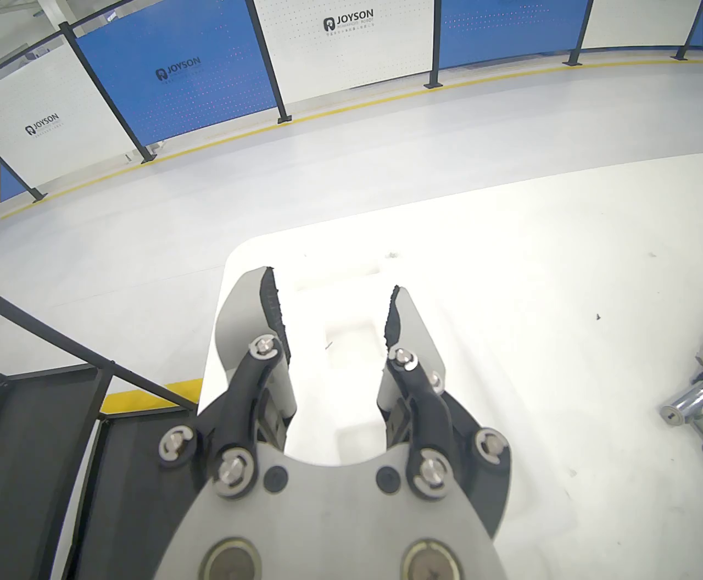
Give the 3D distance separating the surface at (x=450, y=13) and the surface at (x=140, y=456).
Approximately 3.34 m
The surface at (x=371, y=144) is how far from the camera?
Approximately 1.89 m
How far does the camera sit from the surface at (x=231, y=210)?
Approximately 1.69 m
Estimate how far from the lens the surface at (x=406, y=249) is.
Approximately 0.31 m
